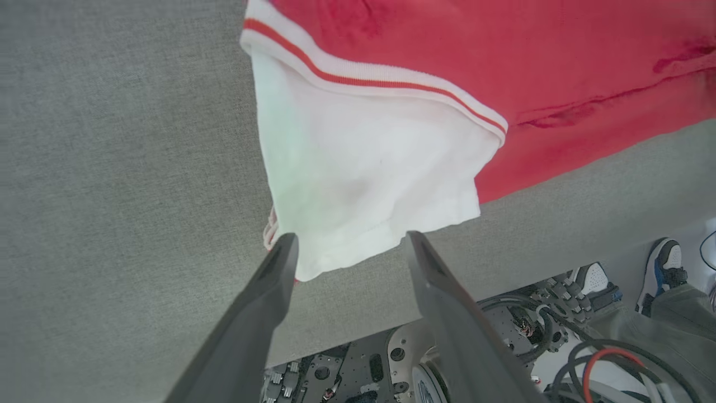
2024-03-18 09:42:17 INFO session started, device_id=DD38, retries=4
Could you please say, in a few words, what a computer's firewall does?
Filters network traffic
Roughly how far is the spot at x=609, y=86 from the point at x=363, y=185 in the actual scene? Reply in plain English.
The vector from the spot at x=609, y=86 to the point at x=363, y=185 has a length of 0.22 metres.
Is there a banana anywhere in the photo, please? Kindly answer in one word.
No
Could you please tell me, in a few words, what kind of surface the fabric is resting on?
A grey, textured tabletop
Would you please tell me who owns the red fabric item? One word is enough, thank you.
Unknown
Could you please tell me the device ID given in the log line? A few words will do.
The device ID is DD38
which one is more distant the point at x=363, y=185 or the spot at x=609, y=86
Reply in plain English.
Of the point at x=363, y=185 and the spot at x=609, y=86, the camera is farther from the spot at x=609, y=86.
